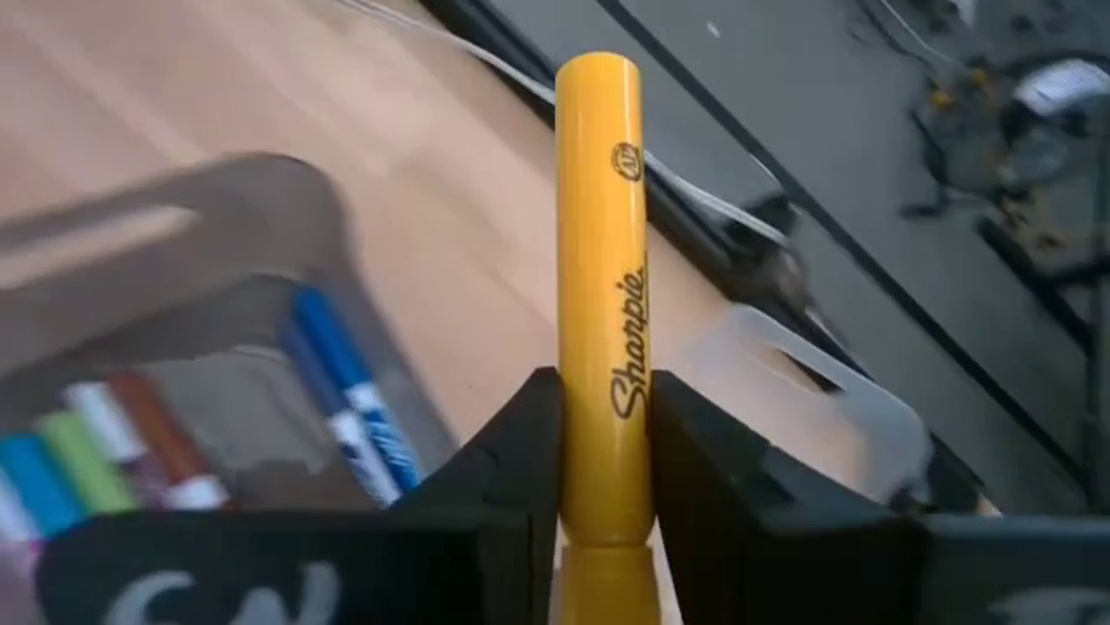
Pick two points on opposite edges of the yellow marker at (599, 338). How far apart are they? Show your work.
Physical size ≈ 1.5 cm
Endpoints: (559, 339), (647, 338)
Size in the image = √((647 - 559)² + (339 - 338)²) = 88 px
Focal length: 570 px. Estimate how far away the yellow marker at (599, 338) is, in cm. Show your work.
Depth = focal length × physical size / size in the image = 570 × 1.5 / 88 = 9.7 cm
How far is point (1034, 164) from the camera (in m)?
1.88
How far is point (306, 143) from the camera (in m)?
0.27
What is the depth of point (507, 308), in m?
0.29
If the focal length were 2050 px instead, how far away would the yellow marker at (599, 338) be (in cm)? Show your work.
Depth = focal length × physical size / size in the image = 2050 × 1.5 / 88 = 34.9 cm
